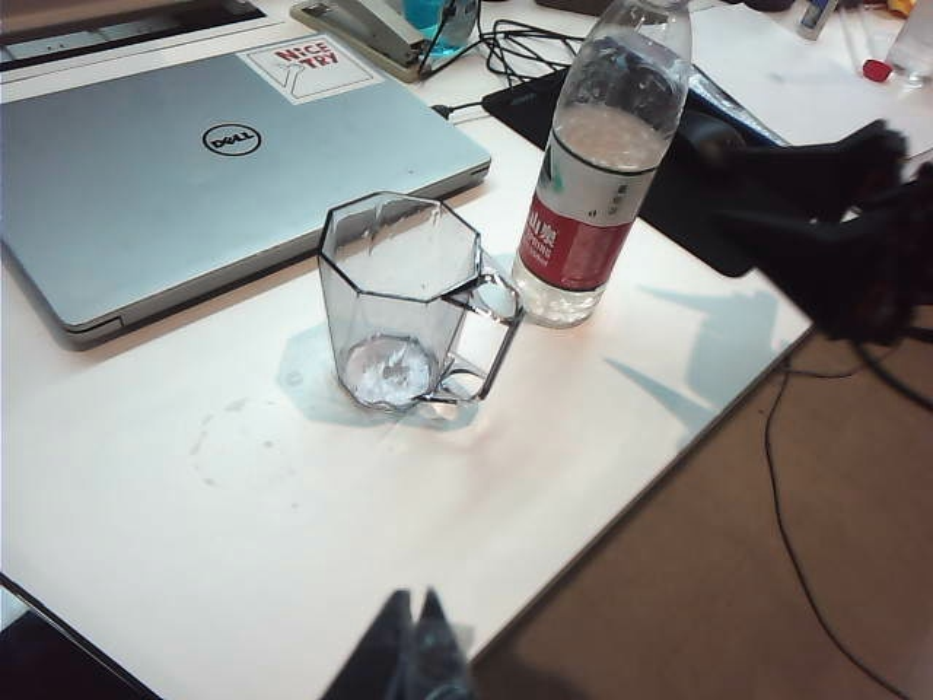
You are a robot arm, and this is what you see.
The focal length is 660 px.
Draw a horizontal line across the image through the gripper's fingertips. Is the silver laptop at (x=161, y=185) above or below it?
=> above
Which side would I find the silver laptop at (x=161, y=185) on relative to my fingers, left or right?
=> left
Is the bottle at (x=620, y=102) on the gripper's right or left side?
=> right
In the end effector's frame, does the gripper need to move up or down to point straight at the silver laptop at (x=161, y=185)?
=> down
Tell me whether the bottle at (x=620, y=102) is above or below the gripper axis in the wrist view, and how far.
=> 0.027m up
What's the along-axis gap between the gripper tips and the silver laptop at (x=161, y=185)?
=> 0.370m
